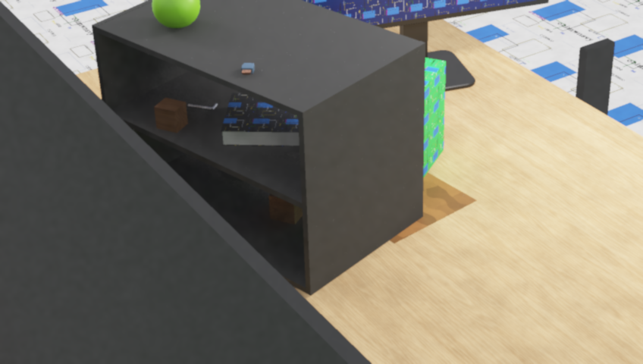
camera-to-surface at (64, 33) minus camera-to-surface at (120, 54)?
=> About 2.69 m.
How far off is the block at pixel (170, 115) from whoever took this picture?
=> About 2.22 m.
How far is the surface at (23, 310) from me, looking through this camera?
=> About 2.58 m.
